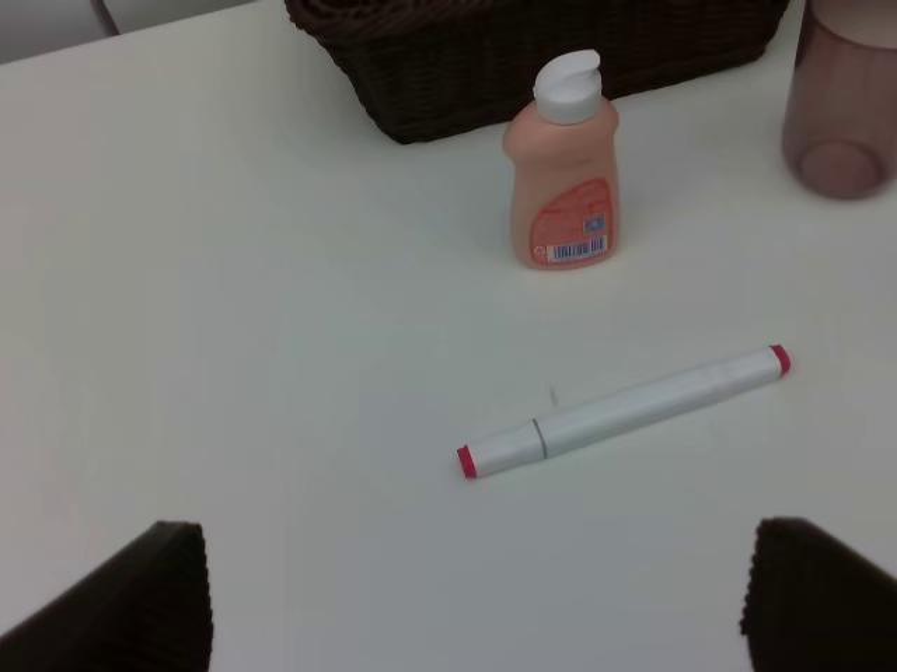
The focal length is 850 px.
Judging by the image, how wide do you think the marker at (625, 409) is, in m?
Approx. 0.017 m.
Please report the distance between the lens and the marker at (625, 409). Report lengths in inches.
Approx. 15.1 in.
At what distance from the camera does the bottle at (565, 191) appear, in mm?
Approx. 401 mm.
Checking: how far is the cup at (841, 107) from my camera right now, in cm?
Approx. 40.4 cm.
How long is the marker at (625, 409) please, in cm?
Approx. 15.6 cm.
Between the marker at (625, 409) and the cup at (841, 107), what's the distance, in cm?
Approx. 17.6 cm.
